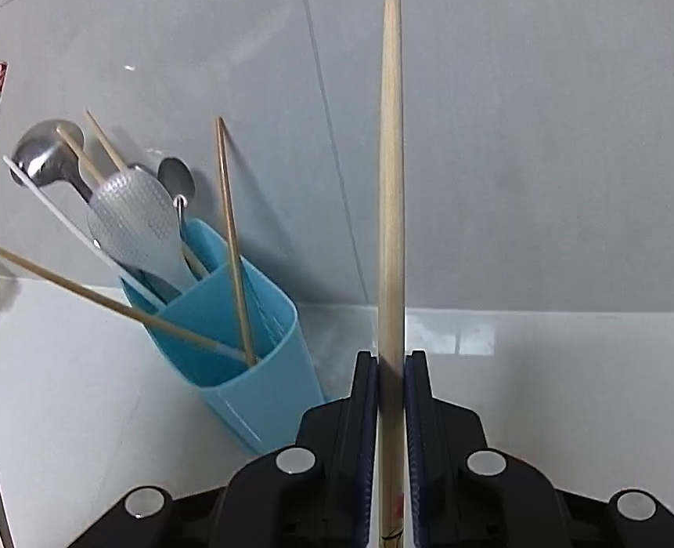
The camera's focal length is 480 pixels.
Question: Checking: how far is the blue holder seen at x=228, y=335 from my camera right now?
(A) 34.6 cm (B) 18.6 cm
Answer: (A)

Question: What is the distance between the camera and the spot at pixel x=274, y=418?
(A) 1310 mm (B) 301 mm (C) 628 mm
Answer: (B)

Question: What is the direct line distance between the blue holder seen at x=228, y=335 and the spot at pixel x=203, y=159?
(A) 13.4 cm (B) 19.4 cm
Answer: (A)

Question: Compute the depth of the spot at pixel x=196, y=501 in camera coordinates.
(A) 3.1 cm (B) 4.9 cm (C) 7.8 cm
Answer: (C)

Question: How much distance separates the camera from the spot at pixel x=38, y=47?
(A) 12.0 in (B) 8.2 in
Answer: (A)

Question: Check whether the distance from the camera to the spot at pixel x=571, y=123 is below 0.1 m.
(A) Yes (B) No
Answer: (B)

